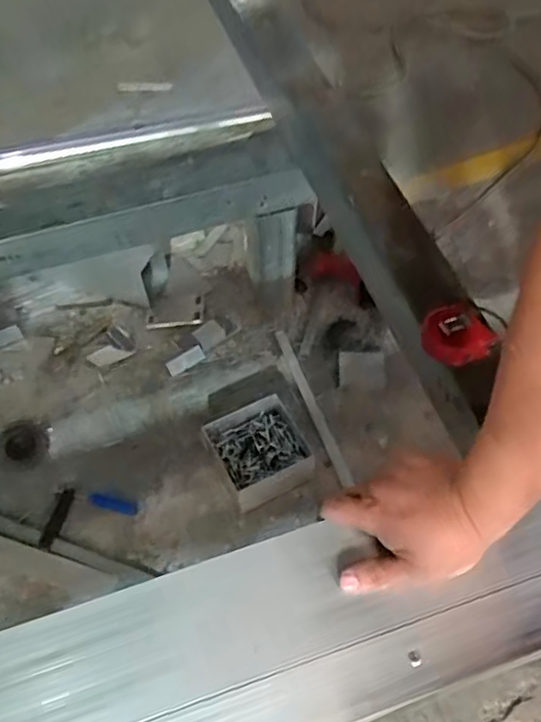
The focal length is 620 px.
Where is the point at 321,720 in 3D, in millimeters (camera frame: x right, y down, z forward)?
(36, 249, 403)

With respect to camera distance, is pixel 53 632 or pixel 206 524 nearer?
pixel 53 632

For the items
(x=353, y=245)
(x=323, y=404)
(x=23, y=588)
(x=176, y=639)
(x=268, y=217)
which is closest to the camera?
(x=176, y=639)

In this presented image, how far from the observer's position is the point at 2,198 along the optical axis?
1707 mm

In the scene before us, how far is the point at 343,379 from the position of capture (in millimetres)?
1294

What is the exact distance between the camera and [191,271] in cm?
158.2

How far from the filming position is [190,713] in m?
0.410

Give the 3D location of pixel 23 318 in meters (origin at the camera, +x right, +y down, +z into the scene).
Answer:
(-0.532, -0.085, 1.361)

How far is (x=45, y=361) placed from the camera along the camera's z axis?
1.319 metres

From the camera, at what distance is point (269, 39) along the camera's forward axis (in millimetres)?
1337

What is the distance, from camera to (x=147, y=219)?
3.545 feet

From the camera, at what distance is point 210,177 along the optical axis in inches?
43.35

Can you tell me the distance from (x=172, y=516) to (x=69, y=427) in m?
0.301

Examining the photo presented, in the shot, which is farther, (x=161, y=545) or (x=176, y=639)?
(x=161, y=545)

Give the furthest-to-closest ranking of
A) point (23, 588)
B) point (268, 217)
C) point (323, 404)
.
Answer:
point (323, 404) → point (268, 217) → point (23, 588)

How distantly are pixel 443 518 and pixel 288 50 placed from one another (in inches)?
48.66

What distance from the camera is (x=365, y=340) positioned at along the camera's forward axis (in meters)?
1.360

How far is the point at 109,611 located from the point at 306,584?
0.153 meters

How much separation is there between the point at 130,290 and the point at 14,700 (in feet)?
3.642

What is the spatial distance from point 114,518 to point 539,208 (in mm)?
1298

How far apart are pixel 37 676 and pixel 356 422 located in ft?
2.863

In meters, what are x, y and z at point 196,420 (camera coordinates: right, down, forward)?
(-0.144, 0.118, 1.201)

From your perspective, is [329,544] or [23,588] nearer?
[329,544]
